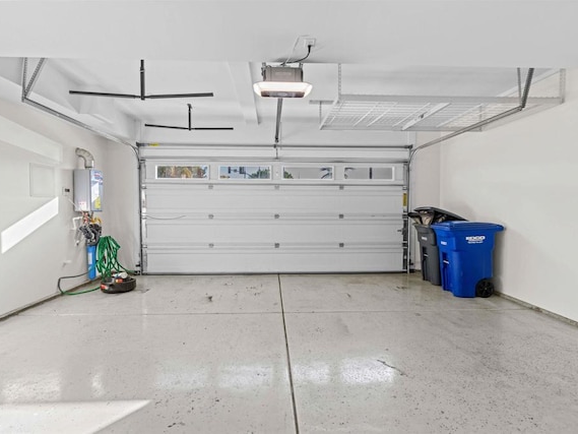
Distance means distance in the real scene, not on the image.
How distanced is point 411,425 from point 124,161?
19.0ft

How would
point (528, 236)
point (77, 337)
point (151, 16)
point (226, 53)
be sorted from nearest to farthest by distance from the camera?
point (151, 16) < point (226, 53) < point (77, 337) < point (528, 236)

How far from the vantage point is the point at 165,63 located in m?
3.39

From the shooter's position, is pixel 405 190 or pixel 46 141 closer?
pixel 46 141

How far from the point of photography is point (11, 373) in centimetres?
238

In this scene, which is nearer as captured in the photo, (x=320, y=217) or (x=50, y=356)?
(x=50, y=356)

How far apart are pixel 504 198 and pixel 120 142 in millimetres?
5865

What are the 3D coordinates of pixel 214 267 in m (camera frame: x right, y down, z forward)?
(-1.34, 0.92, 5.87)

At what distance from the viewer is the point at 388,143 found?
5.99 metres

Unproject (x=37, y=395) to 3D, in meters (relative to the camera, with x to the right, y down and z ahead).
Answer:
(-1.64, 1.16, 2.11)

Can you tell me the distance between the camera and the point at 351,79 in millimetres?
3856

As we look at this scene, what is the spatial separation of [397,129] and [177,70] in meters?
3.09

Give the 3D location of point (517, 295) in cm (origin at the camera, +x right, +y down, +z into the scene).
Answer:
(293, 100, 422)

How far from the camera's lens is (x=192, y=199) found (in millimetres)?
5844

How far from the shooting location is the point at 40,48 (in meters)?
2.32

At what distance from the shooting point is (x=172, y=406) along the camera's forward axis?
2004 millimetres

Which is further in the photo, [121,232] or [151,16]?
[121,232]

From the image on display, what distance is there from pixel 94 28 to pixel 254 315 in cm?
293

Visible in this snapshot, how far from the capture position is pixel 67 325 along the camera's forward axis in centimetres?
335

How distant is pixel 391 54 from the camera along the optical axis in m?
2.43

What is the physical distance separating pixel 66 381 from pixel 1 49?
2.40 meters

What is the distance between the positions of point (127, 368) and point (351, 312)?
2387 millimetres

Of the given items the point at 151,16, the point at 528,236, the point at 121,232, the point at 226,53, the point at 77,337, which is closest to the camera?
the point at 151,16
